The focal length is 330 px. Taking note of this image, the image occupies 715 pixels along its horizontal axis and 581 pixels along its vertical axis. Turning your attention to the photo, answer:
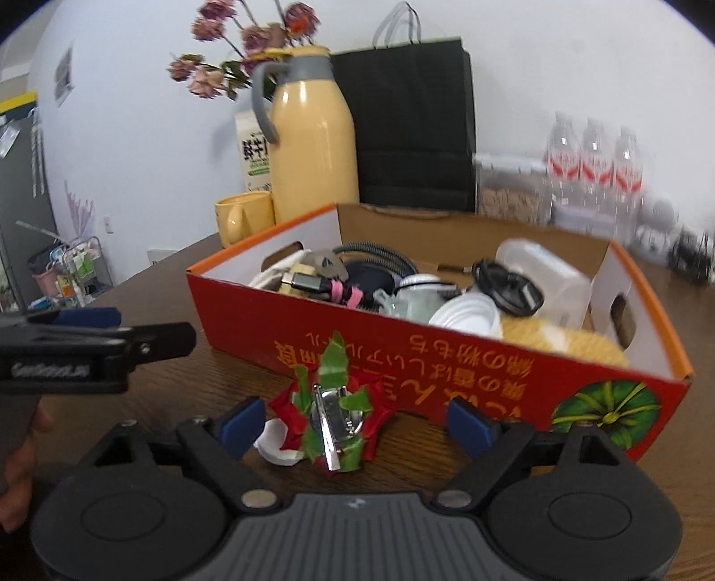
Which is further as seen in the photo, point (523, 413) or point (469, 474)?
point (523, 413)

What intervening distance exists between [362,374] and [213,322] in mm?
132

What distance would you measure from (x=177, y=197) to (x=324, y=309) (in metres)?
1.045

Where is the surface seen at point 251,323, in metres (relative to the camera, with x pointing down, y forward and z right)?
(0.000, 0.210, -0.070)

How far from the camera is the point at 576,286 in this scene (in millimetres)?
194

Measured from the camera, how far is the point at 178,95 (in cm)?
72.7

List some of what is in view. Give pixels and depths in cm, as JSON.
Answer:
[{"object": "red cardboard box", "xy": [447, 357], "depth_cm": 15.0}]

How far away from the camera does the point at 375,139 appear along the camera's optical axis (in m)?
0.506

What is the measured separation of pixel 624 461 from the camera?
0.197 feet

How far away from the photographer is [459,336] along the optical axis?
0.459 ft

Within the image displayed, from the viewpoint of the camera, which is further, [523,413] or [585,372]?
[523,413]

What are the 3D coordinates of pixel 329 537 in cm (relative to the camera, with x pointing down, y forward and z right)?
(3.5, 4.6, -0.5)

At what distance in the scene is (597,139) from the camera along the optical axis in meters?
0.389

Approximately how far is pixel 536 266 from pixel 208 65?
2.107 ft

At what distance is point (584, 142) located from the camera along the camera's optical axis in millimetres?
405

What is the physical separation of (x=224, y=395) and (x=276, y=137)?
366 millimetres

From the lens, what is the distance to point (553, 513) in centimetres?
4.6

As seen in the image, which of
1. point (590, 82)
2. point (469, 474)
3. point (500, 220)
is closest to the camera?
point (469, 474)
